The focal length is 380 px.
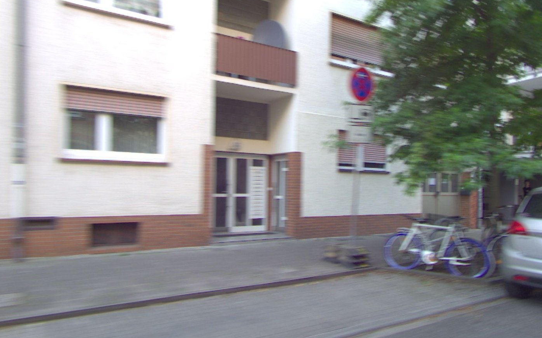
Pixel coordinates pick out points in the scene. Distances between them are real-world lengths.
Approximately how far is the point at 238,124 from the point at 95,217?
14.7ft

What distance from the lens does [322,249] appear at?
705cm

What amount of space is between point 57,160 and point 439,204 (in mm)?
11834

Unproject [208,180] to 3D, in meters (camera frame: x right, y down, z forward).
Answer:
(-1.38, 0.24, 8.41)

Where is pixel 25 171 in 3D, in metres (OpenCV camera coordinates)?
(-4.31, 0.04, 6.57)

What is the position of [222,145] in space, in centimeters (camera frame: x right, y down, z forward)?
(-126, -59, 993)

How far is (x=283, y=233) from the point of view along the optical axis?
32.2ft

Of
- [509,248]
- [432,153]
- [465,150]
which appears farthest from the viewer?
[432,153]

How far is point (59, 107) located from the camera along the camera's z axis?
6.97 metres

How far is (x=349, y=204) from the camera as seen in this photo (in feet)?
35.0

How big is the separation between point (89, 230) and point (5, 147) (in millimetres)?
2017

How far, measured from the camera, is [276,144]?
1031cm

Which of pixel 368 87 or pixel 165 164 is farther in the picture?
pixel 165 164

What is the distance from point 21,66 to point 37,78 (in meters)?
0.31

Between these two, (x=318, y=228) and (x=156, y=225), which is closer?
(x=156, y=225)

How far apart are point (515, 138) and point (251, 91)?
21.7ft

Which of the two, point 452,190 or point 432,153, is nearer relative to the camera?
point 432,153

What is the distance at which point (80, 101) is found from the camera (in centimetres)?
713

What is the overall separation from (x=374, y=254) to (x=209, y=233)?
11.7ft

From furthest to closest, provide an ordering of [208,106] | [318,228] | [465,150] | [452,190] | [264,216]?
[452,190] > [264,216] > [318,228] > [208,106] > [465,150]

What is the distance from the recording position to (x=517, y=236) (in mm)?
5181

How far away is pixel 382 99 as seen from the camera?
27.9 feet

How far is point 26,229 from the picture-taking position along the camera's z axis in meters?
6.56
